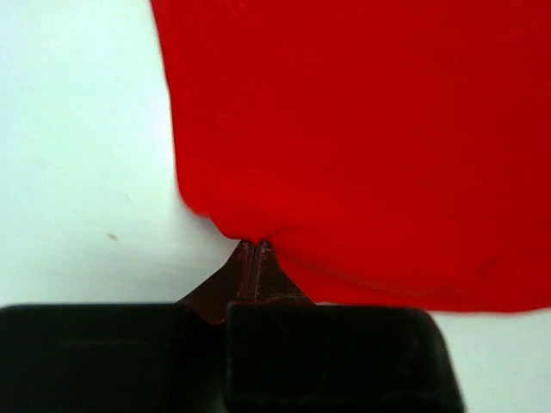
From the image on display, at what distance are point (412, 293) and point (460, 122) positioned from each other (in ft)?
0.430

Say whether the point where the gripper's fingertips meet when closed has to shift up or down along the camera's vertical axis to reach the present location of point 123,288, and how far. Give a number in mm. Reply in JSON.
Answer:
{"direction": "down", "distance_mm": 39}

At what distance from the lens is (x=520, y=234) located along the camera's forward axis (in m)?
0.250

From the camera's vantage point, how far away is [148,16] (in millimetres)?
237

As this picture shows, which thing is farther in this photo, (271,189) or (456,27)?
(456,27)

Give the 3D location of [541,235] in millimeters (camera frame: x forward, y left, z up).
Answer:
(252, -205, -19)

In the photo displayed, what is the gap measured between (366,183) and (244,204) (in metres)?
0.085

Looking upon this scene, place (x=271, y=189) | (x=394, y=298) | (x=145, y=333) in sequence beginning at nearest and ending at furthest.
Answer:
(x=145, y=333)
(x=271, y=189)
(x=394, y=298)

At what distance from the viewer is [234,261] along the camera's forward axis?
11.4 centimetres

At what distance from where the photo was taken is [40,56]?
230 mm

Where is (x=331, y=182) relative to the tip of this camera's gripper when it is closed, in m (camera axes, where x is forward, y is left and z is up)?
(0.078, -0.047, 0.035)

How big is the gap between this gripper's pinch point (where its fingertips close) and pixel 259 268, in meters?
0.043

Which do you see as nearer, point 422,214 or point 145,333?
point 145,333

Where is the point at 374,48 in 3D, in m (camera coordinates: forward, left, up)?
(0.243, -0.076, 0.117)

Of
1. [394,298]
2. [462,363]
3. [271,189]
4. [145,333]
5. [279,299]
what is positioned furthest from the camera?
[462,363]

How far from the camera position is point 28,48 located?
0.229 meters

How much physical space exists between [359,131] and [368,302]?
0.396ft

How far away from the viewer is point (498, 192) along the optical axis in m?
0.250

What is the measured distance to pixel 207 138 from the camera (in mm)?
231

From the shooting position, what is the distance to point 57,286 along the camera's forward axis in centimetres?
23.4

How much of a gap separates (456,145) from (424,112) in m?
0.035

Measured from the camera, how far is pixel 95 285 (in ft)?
0.776

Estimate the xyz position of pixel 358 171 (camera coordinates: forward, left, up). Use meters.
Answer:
(0.232, -0.061, 0.026)

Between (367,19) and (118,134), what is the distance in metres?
0.198

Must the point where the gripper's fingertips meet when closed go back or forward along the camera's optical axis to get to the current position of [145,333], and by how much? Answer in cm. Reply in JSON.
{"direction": "back", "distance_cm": 11.6}

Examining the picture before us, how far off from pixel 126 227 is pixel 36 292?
7.6 cm
